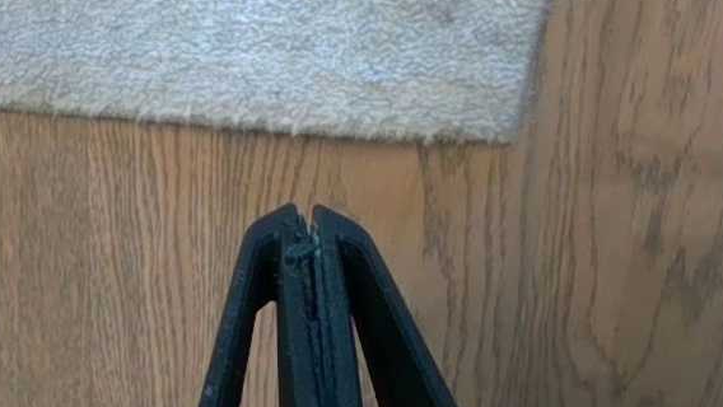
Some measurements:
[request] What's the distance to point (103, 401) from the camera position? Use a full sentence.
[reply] From the viewpoint of this photo, point (103, 401) is 50.0cm away.
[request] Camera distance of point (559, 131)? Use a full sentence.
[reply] Along the camera's viewing axis, point (559, 131) is 47.5cm out.
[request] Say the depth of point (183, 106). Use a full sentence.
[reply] Point (183, 106) lies at roughly 42.5cm from the camera.
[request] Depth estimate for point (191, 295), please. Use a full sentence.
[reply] The distance between the lens and point (191, 295) is 48.3cm.
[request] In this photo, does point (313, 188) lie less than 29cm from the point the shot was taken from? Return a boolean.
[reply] False
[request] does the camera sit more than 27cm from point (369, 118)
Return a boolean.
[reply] True
